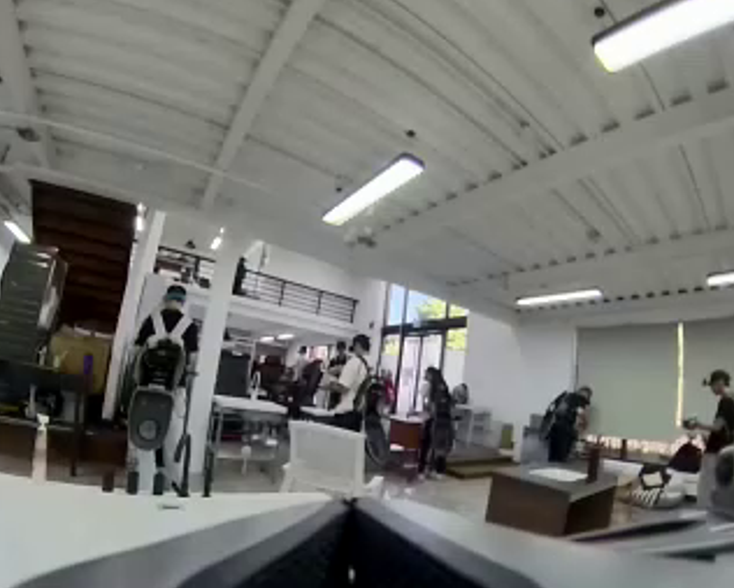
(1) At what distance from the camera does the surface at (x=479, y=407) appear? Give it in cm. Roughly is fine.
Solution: 611 centimetres.
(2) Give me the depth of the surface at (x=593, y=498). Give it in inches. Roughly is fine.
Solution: 63 inches.
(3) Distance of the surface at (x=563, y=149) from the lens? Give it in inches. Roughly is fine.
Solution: 88 inches.
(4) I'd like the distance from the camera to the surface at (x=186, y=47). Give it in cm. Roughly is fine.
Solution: 170 centimetres.
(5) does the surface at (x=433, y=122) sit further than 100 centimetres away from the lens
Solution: Yes.
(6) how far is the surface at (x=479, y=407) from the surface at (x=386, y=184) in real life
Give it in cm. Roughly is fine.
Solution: 503 centimetres.
